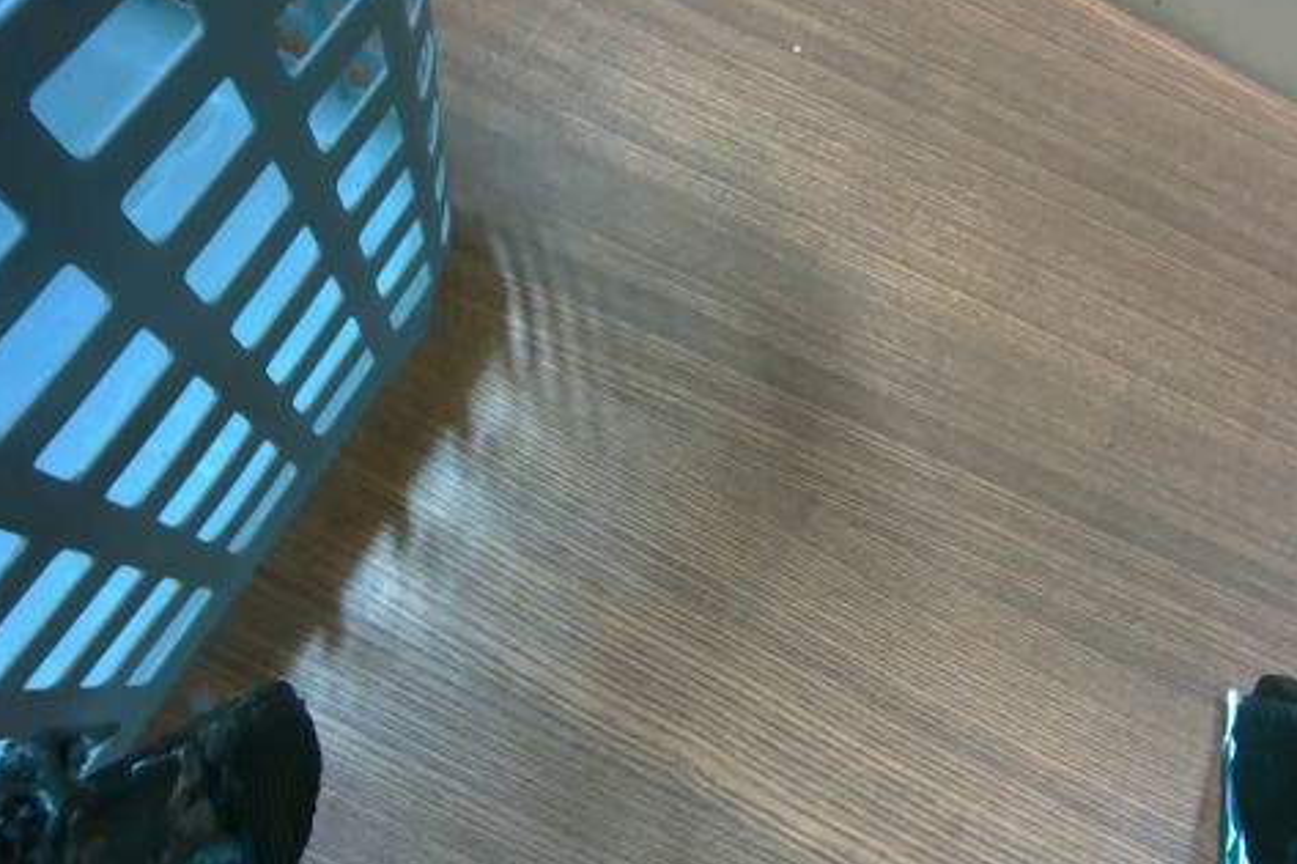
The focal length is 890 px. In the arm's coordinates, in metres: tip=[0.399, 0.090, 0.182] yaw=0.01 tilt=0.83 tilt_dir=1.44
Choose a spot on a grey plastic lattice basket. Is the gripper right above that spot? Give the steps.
Grey plastic lattice basket: pixel (179, 209)
Where the gripper would land: (682, 749)
Offset right in the picture ~ -0.094 m
Offset up in the picture ~ 0.081 m
Picture right, in the arm's axes = (cos(yaw), sin(yaw)) = (cos(0.01), sin(0.01)) = (1.000, 0.010)
Picture up, in the arm's axes = (-sin(yaw), cos(yaw)) = (-0.010, 1.000)
Move = offset right * picture right + offset up * picture up = -0.094 * (1.000, 0.010) + 0.081 * (-0.010, 1.000) = (-0.095, 0.080) m
Goal = tip + move = (0.399, 0.090) + (-0.095, 0.080) = (0.304, 0.170) m
Distance to move = sqrt((-0.095)**2 + 0.080**2) = 0.124 m
Lined up (within 0.02 m)? 0.124 >= 0.02, so no
